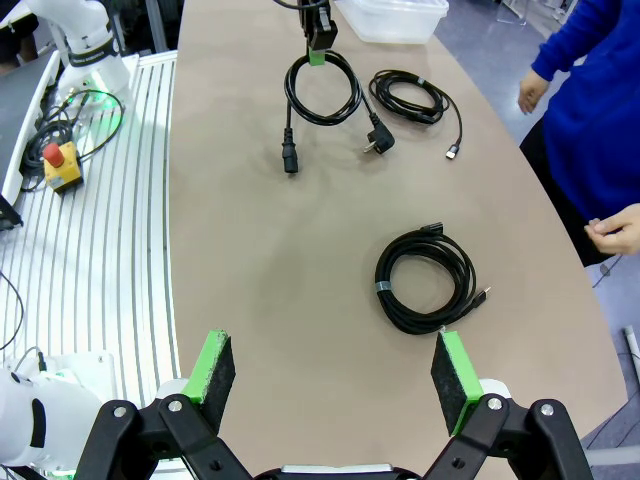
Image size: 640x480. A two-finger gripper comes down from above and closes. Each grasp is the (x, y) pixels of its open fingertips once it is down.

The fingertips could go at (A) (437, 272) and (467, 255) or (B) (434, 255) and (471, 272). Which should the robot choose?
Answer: A

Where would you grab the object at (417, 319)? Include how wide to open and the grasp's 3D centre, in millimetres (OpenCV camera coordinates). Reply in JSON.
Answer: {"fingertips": [[372, 243], [403, 281]], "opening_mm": 62, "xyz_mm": [82, 15, 443]}

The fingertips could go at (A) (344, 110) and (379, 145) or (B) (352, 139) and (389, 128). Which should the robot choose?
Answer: B

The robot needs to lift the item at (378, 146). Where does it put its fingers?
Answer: [[355, 121], [396, 150]]

